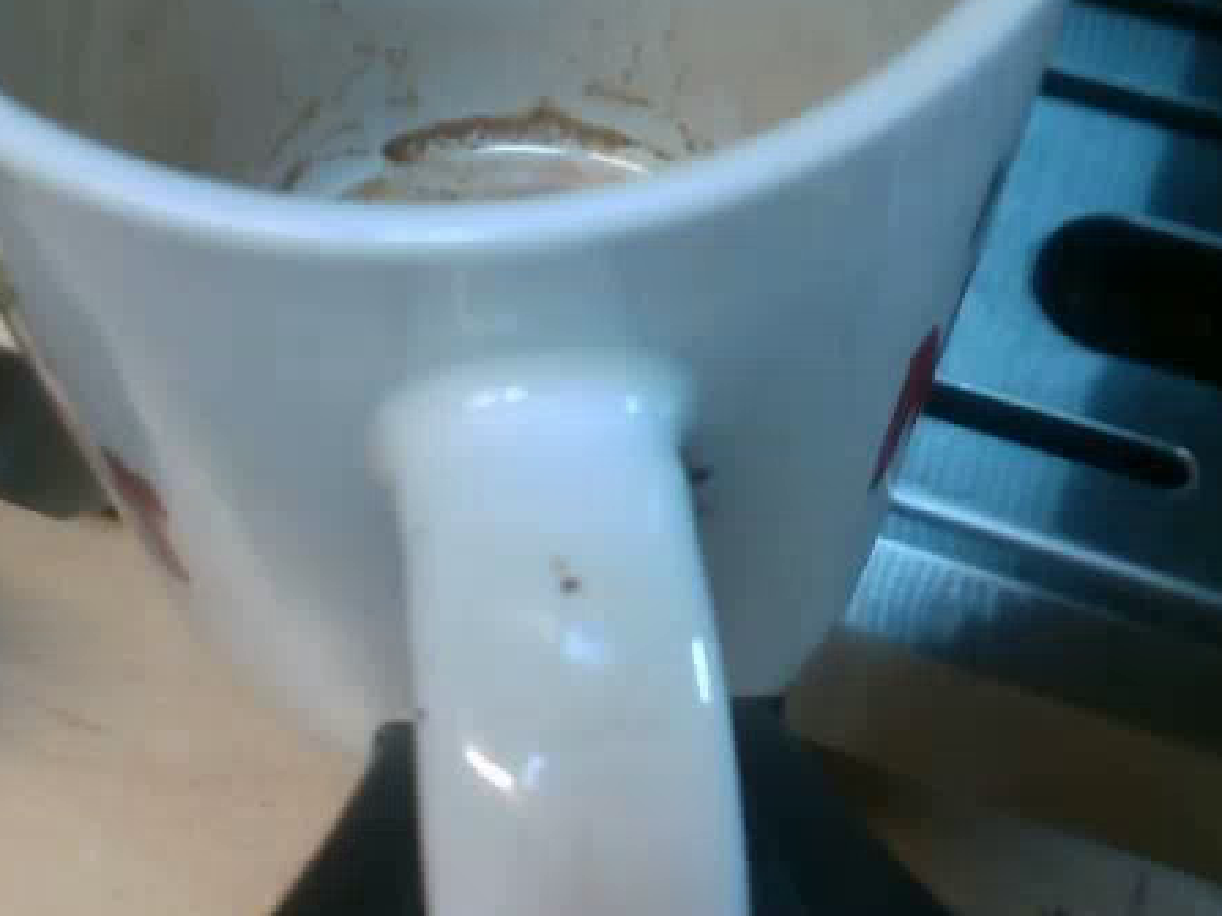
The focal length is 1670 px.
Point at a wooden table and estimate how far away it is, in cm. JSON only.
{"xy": [20, 862], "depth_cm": 22.9}
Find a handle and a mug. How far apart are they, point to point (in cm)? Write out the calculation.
Handle: at (567, 698), depth ≈ 8.3 cm
Mug: at (485, 138), depth ≈ 17.7 cm
Offset across the image ≈ 4.6 cm
Depth offset = 17.7 − 8.3 = 9.4 cm
Distance = √(offset across the image² + depth offset²) = √(4.6² + 9.4²) = 10.5 cm
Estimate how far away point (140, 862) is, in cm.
22.9
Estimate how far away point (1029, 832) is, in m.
0.23
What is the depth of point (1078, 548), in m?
0.19
